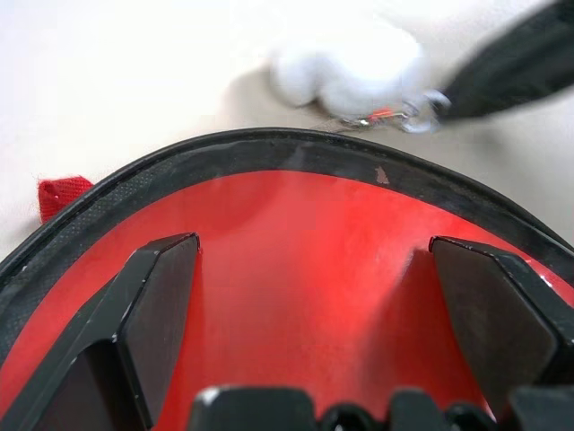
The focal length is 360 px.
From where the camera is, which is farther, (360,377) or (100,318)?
(360,377)

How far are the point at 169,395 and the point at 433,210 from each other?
0.09m

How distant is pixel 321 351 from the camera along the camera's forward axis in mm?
93

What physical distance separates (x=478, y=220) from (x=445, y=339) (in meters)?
0.04

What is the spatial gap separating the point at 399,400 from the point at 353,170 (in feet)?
0.27

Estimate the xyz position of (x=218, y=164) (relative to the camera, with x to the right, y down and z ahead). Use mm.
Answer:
(-23, -18, 120)

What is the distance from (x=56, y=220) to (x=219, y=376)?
0.205ft

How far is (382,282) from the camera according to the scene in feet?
0.34

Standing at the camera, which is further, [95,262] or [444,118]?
[444,118]

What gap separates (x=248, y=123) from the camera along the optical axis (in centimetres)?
15.1

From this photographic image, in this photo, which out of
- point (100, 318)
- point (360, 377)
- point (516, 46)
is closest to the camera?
point (100, 318)

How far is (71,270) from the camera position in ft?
0.32

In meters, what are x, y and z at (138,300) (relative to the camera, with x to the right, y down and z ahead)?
(-0.027, 0.015, 0.064)

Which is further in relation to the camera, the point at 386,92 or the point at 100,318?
the point at 386,92

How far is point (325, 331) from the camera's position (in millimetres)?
95

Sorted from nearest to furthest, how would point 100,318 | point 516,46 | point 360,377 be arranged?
1. point 100,318
2. point 360,377
3. point 516,46

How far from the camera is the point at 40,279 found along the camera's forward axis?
0.303 feet

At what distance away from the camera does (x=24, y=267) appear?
3.60 inches

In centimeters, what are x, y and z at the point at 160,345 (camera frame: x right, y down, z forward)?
(-2.6, 2.7, 7.3)

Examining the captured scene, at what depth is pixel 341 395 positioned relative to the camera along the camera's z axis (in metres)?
0.09

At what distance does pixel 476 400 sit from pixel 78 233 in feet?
0.36

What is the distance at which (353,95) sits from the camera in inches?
5.80
